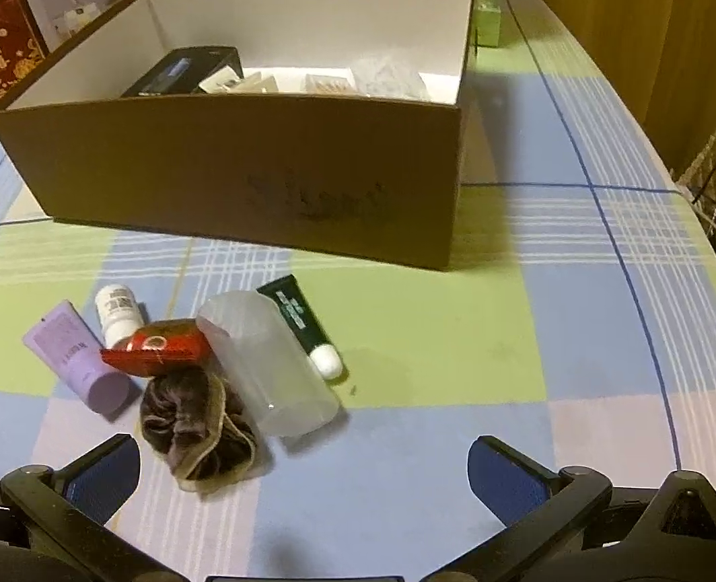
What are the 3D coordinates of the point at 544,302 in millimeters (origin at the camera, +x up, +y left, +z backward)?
(-6, -115, -294)

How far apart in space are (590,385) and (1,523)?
272mm

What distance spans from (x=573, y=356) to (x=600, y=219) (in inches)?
4.89

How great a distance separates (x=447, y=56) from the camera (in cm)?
43.5

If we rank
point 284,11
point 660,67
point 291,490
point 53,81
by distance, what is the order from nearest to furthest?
point 291,490 < point 53,81 < point 284,11 < point 660,67

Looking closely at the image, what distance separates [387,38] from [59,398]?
411 mm

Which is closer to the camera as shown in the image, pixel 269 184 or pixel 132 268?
pixel 269 184

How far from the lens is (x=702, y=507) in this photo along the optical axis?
0.221 ft

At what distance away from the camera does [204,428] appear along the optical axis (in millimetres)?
214

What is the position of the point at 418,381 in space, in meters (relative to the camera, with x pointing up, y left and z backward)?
(-0.048, -0.033, -0.267)

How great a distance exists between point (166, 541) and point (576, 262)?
29.6 centimetres

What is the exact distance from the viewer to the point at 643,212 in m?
0.338

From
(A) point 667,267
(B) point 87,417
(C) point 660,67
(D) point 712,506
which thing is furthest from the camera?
(C) point 660,67

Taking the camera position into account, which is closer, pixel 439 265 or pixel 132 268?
pixel 439 265

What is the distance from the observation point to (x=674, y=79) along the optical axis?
73.1 centimetres

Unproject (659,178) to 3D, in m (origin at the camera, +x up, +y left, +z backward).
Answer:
(0.096, -0.254, -0.361)

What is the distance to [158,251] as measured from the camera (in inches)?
13.64

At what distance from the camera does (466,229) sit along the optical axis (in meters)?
0.336

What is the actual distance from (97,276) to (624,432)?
360 millimetres

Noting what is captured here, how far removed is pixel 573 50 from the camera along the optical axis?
497 millimetres

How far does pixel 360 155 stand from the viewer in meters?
0.257

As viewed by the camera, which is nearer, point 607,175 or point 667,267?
point 667,267

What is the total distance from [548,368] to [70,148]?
1.108 ft
